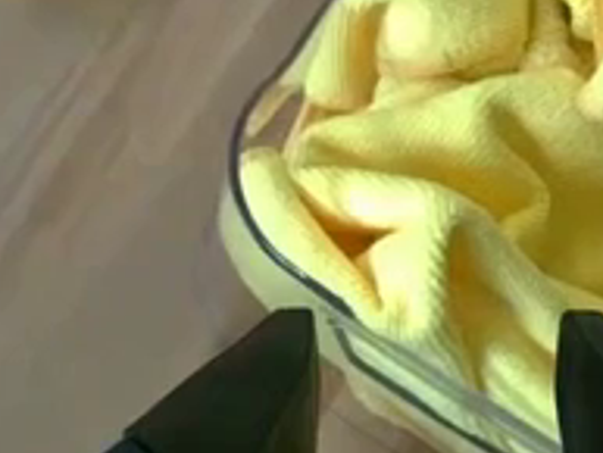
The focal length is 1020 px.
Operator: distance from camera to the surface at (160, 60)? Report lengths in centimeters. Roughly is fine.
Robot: 35 cm from the camera.
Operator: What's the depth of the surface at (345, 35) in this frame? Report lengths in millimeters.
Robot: Looks like 281 mm.
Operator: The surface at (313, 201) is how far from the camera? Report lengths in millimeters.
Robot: Close to 249 mm.
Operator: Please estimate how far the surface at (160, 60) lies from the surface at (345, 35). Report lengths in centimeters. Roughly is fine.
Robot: Around 10 cm.
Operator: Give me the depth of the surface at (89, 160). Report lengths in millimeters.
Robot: I'd estimate 336 mm.
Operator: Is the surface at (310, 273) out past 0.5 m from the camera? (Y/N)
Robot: N
